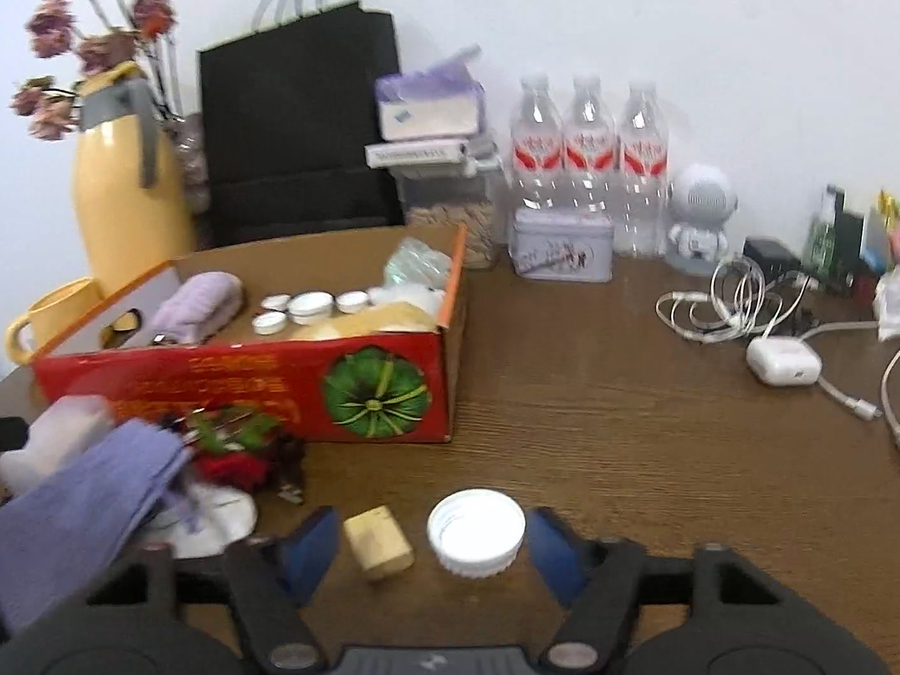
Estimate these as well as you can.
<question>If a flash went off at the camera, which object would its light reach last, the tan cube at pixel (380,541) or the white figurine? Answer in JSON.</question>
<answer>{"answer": "the white figurine"}</answer>
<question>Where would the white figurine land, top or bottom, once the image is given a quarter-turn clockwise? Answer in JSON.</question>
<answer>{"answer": "bottom"}</answer>
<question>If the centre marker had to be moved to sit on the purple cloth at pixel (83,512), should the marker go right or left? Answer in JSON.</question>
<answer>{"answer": "left"}</answer>
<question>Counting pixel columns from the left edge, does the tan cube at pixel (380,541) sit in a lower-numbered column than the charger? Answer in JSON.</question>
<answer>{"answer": "yes"}</answer>
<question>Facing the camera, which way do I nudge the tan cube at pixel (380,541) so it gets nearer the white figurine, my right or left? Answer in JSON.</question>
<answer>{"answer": "left"}</answer>
